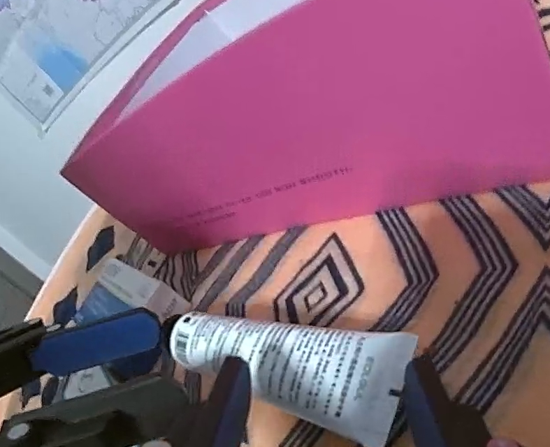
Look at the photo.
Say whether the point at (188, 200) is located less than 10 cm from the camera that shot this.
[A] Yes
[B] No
B
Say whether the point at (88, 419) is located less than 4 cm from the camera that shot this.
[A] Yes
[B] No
B
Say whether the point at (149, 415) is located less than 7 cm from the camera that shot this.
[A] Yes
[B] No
B
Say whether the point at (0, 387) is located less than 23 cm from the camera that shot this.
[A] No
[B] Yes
B
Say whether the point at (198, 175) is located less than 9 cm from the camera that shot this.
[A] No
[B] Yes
A
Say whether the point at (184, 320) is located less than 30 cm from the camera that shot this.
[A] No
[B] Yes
B
